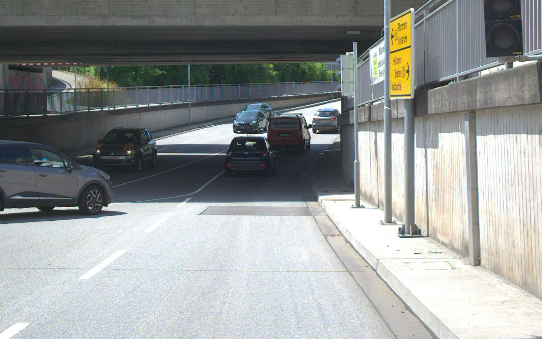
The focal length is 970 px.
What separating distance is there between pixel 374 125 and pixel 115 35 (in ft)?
44.4

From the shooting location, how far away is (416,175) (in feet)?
48.0

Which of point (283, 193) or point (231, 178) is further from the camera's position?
point (231, 178)

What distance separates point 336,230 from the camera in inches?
705

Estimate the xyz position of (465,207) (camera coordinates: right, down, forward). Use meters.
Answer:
(2.49, 0.52, 12.26)

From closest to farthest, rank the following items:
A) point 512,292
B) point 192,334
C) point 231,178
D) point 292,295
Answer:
1. point 192,334
2. point 512,292
3. point 292,295
4. point 231,178

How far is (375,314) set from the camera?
361 inches

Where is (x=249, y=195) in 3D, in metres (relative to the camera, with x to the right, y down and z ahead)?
(-0.54, 0.81, 27.08)

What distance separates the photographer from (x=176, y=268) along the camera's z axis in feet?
40.5

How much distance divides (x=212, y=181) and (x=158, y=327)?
24304 millimetres

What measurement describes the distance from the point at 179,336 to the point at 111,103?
4908 centimetres

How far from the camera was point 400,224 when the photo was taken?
1675cm

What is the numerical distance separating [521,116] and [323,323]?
9.03ft

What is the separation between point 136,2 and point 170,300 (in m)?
20.0

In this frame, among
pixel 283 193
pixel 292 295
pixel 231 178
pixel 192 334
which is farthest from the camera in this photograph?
pixel 231 178

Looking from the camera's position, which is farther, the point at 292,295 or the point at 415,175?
the point at 415,175

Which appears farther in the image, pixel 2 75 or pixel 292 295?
pixel 2 75

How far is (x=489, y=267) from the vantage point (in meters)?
11.0

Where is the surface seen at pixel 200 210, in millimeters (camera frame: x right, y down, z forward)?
(-1569, 1000, 22239)

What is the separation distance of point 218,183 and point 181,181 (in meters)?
1.58

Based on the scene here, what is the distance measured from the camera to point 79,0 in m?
28.4

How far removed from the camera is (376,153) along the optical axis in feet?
73.2

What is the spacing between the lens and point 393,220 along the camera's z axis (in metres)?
16.8
